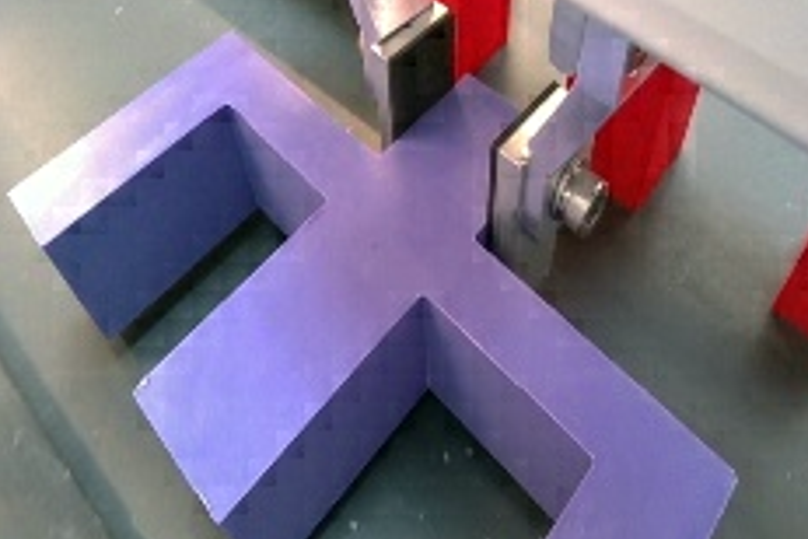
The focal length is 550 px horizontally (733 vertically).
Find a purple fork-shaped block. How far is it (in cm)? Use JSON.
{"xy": [383, 292], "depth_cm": 12.1}
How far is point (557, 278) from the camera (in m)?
0.160
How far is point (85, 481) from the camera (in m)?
0.140
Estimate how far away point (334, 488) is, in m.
0.126
